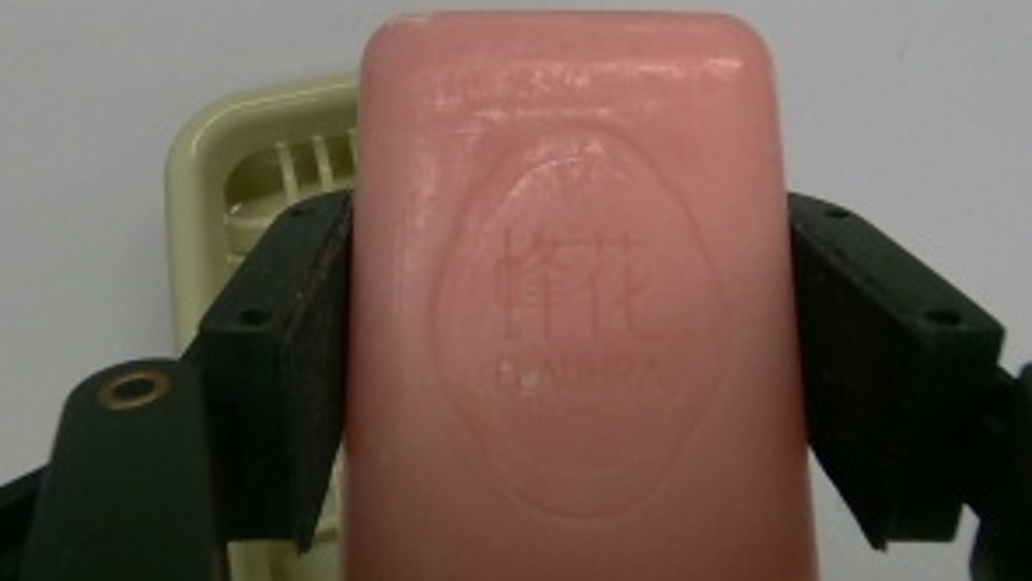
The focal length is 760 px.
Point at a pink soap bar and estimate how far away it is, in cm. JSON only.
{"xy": [578, 463], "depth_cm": 7.8}
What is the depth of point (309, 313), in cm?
7.4
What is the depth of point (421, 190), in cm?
8.4
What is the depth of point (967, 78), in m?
0.218
